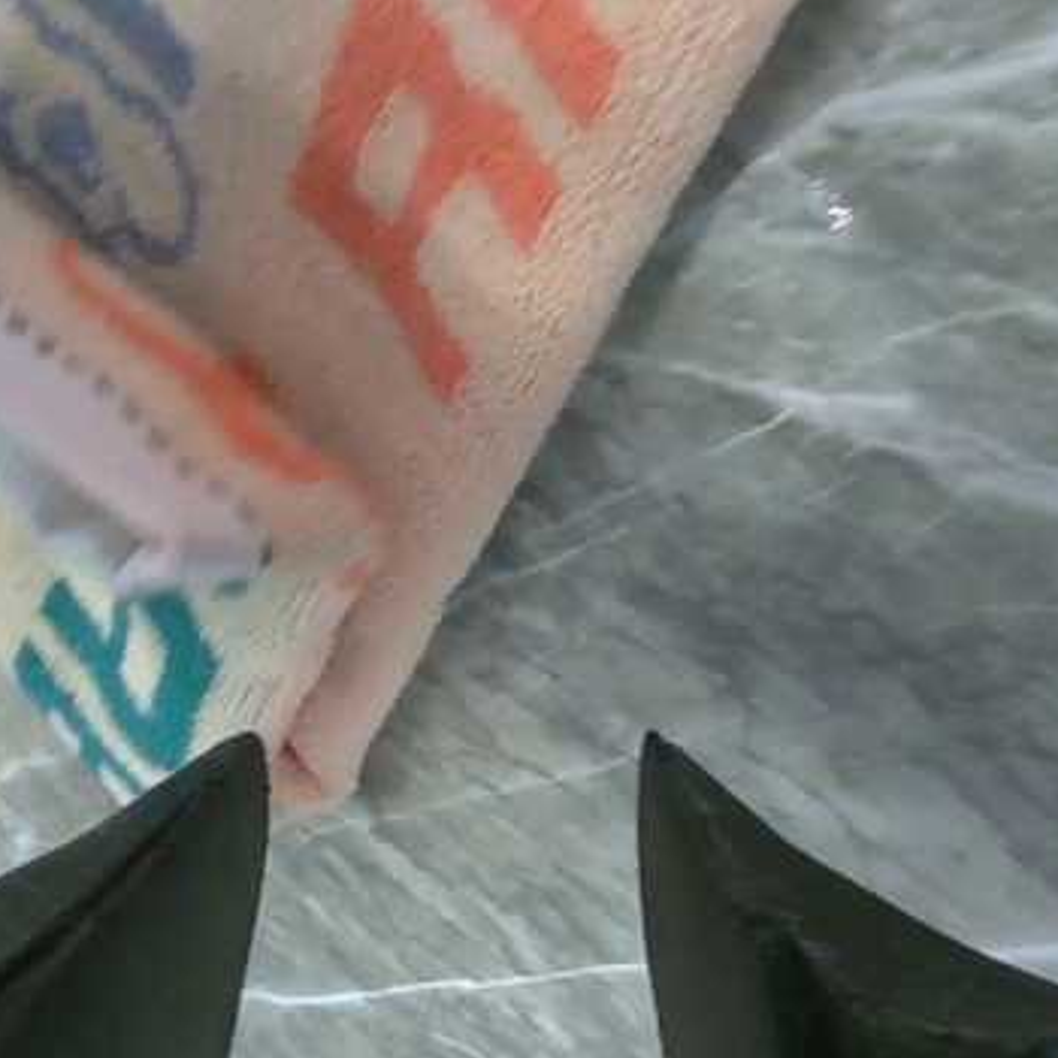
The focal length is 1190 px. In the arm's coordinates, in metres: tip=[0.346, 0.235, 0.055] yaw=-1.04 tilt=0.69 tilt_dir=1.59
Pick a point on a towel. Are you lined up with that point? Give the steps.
Towel: at (367, 143)
Spot straight below the gripper: (616, 626)
Offset right in the image ≈ -0.036 m
Offset up in the image ≈ 0.065 m
Image right, in the arm's axes = (cos(yaw), sin(yaw)) = (cos(-1.04), sin(-1.04)) = (0.506, -0.862)
Image up, in the arm's axes = (-sin(yaw), cos(yaw)) = (0.862, 0.506)
Move = offset right * image right + offset up * image up = -0.036 * (0.506, -0.862) + 0.065 * (0.862, 0.506) = (0.038, 0.064) m
New position = tip + move = (0.346, 0.235) + (0.038, 0.064) = (0.384, 0.299) m
Distance to move = sqrt(0.038^2 + 0.064^2) = 0.074 m
Lined up (within 0.02 m)? 0.074 >= 0.02, so no
